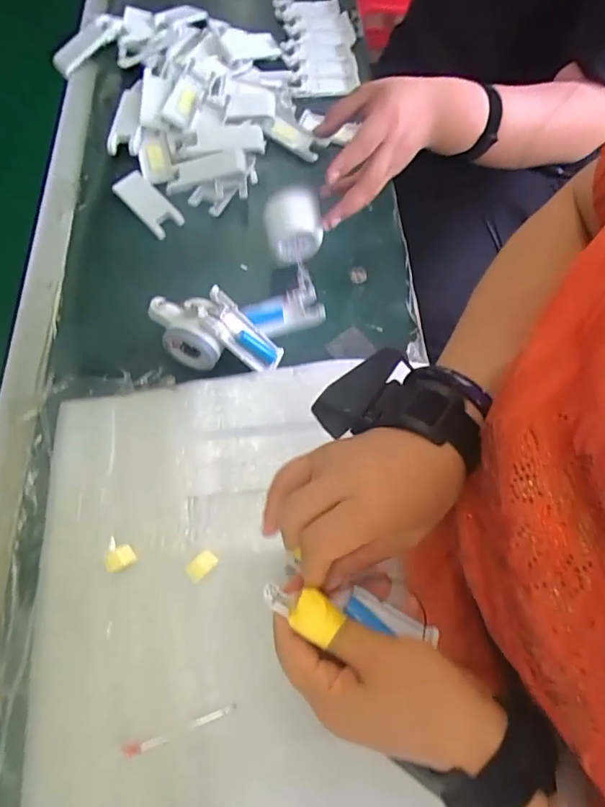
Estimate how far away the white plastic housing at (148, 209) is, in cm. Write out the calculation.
Edges: (129, 173), (181, 226)
Actual span ≈ 9.1 cm
Apparent span = √((181 - 129)² + (226 - 173)²) = 74 px
Focal length ≈ 500 px
Depth = focal length × actual span / apparent span = 500 × 9.1 / 74 = 61.5 cm
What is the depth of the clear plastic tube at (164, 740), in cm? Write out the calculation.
Edges: (122, 752), (235, 708)
Actual span ≈ 9.5 cm
Apparent span = √((235 - 122)² + (752 - 708)²) = 121 px
Depth = focal length × actual span / apparent span = 500 × 9.5 / 121 = 39.3 cm
